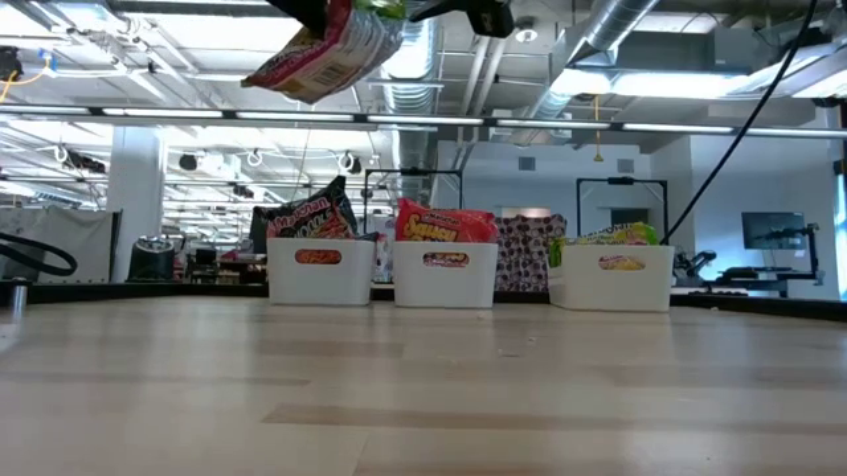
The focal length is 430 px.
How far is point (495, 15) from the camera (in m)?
0.441
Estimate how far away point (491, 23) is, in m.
0.471
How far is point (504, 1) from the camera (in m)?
0.437
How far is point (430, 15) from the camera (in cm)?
42.2
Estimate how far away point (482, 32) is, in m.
0.482
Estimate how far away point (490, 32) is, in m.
0.471
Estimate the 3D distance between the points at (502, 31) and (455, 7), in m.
0.059
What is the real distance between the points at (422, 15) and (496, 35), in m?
0.091
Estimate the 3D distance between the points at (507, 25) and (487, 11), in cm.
3.1
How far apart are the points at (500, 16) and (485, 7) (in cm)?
2.2
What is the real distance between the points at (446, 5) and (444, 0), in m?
0.009
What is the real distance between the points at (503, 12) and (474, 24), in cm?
5.8
